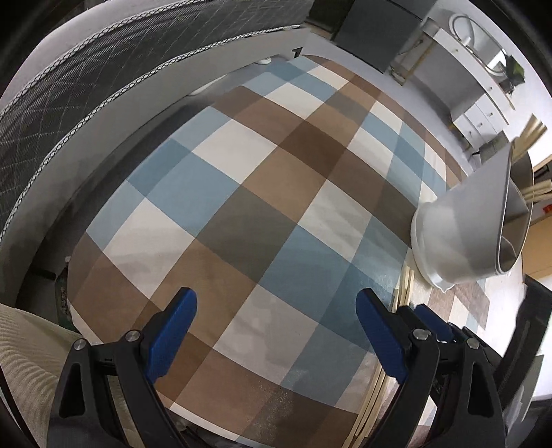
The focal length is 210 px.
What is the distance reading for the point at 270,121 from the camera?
22.8 centimetres

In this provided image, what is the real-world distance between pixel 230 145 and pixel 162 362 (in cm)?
19.4

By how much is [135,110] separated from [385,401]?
0.699 m

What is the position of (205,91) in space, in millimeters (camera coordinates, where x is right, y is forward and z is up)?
(-278, 701, 536)

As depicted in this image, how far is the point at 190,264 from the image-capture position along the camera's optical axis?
157mm

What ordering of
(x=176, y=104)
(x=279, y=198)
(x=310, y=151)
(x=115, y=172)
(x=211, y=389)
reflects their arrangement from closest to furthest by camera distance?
(x=211, y=389), (x=279, y=198), (x=310, y=151), (x=115, y=172), (x=176, y=104)

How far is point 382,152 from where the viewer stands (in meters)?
0.260

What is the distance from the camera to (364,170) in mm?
236

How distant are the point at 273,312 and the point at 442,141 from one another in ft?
5.449

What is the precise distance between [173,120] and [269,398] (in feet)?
2.583

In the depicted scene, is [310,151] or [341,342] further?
[310,151]

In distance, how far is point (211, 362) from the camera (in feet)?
0.438

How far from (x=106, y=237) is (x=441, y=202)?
0.330m

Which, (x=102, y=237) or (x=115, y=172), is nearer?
(x=102, y=237)

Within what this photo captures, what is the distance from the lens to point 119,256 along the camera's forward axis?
0.143 metres

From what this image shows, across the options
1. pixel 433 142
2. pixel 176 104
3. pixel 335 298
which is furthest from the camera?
pixel 176 104

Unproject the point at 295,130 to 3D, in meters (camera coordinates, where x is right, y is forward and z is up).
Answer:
(0.023, 0.231, 0.109)

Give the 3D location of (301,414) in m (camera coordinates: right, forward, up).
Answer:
(0.022, 0.130, -0.165)

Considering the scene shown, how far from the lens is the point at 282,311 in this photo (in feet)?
0.527

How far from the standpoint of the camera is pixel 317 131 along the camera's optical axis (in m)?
0.239

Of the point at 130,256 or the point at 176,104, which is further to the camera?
the point at 176,104

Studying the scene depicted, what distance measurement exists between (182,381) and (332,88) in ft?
1.373

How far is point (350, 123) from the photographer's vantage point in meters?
0.264
